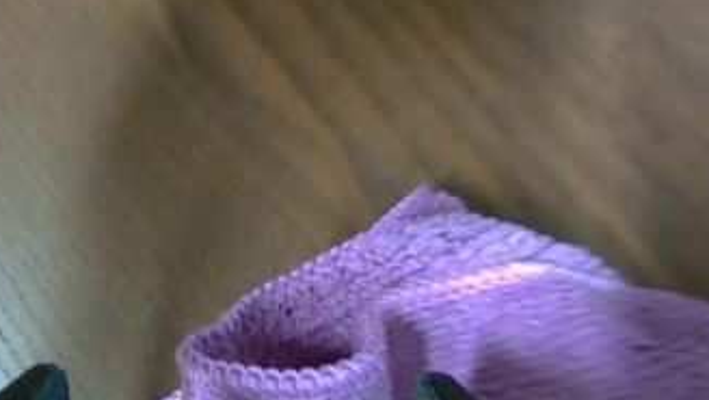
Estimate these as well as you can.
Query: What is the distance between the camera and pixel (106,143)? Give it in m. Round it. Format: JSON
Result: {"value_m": 0.19}
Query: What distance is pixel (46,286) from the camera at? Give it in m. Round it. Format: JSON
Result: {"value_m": 0.17}
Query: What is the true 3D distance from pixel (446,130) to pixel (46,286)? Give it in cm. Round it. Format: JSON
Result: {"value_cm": 12}
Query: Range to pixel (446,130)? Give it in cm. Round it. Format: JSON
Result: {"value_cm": 20}
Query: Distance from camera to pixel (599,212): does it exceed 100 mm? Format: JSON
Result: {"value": true}
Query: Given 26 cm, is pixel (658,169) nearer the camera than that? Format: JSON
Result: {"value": true}
